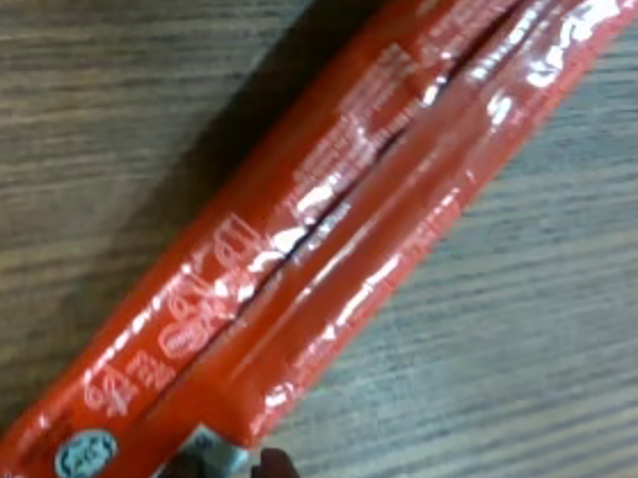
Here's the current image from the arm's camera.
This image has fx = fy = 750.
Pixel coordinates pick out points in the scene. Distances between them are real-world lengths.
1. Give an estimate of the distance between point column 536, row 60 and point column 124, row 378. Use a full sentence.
A string stretched from point column 536, row 60 to point column 124, row 378 would measure 6.2 centimetres.
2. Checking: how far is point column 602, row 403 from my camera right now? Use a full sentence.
From the lens, point column 602, row 403 is about 15.2 centimetres away.
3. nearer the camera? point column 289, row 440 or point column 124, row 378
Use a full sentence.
In the comparison between point column 289, row 440 and point column 124, row 378, the closer to the camera is point column 124, row 378.
